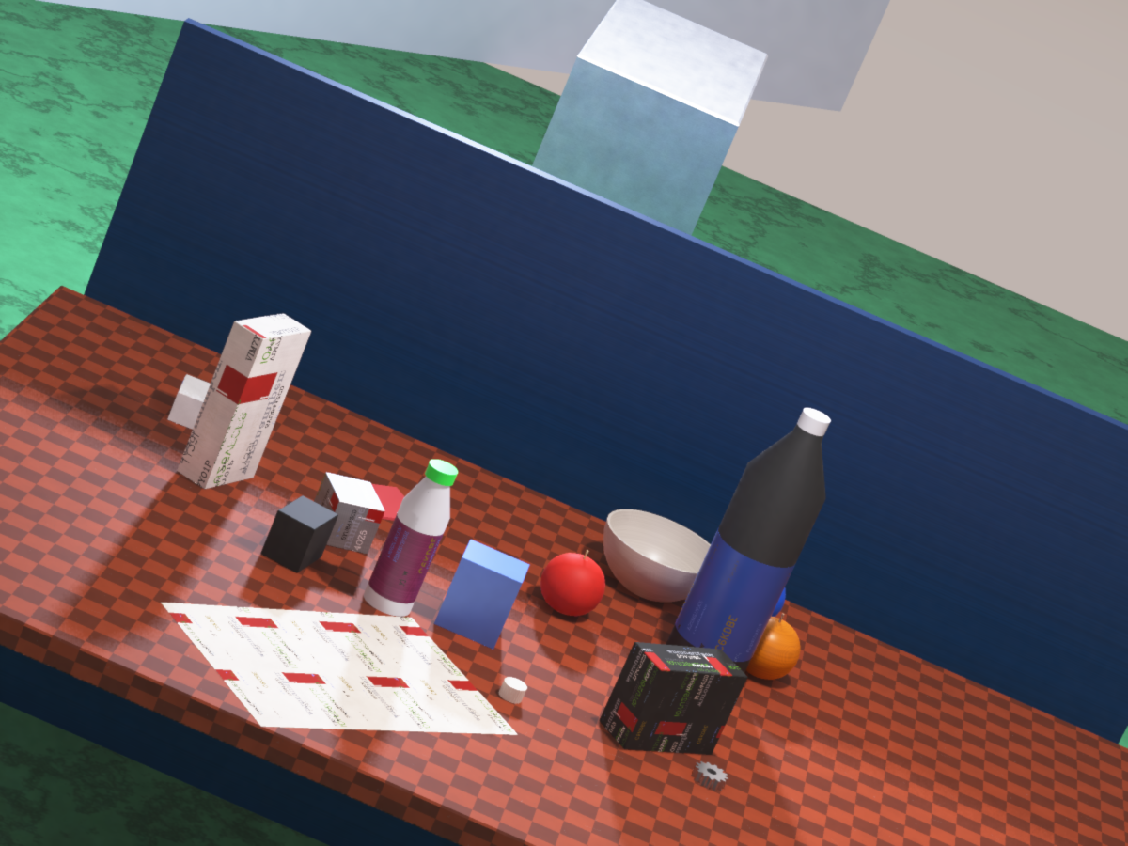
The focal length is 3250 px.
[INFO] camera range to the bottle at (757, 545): 3.3 meters
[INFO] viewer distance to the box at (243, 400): 3.3 meters
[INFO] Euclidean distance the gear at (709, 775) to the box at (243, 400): 0.6 meters
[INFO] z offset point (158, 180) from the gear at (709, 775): 0.7 meters
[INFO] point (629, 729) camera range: 3.2 meters
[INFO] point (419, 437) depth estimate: 3.9 meters
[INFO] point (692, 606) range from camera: 3.4 meters
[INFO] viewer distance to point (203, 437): 3.3 meters
